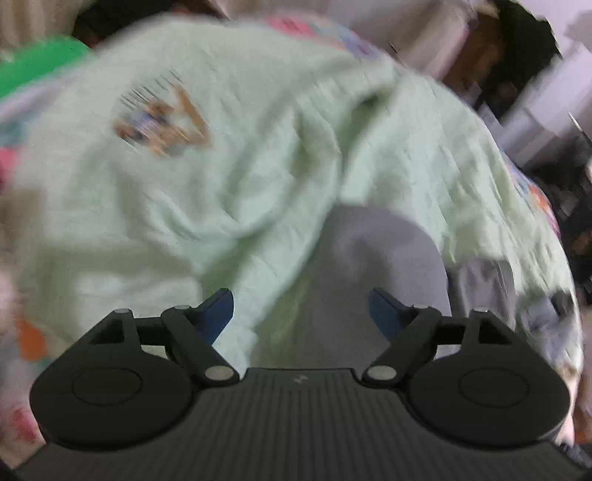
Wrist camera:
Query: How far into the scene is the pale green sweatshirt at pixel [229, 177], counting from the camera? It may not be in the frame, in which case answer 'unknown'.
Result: ~30.2cm
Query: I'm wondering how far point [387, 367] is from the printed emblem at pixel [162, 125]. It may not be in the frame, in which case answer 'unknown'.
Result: ~34.3cm
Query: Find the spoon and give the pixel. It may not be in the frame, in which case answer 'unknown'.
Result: unknown
